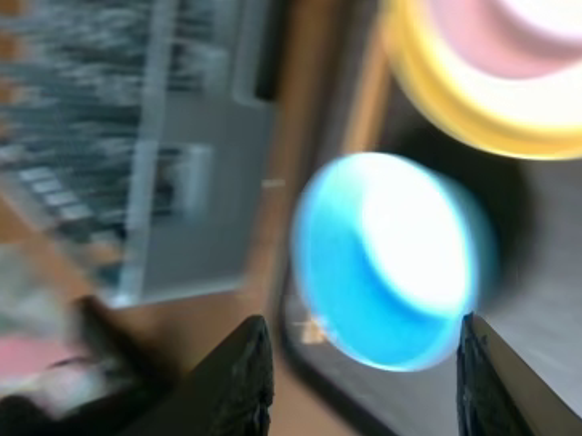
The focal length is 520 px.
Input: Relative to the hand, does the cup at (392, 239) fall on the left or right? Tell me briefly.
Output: right
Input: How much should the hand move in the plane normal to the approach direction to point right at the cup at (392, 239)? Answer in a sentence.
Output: It's 21 mm to the right and 108 mm down in the gripper's frame.
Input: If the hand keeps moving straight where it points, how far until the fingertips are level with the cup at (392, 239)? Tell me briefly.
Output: About 214 mm.
